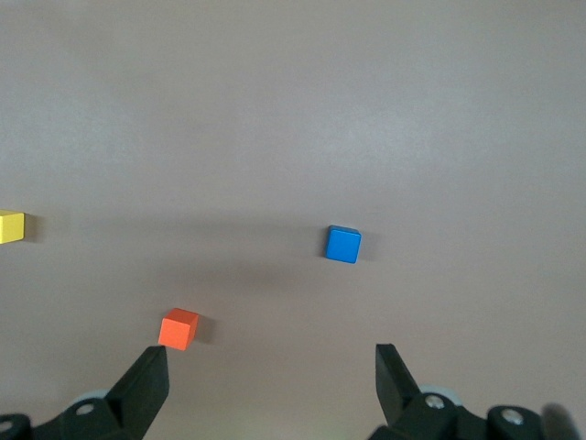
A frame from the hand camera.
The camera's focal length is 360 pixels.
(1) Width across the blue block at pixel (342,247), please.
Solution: 2.0 inches
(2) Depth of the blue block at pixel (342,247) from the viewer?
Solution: 22.6 inches
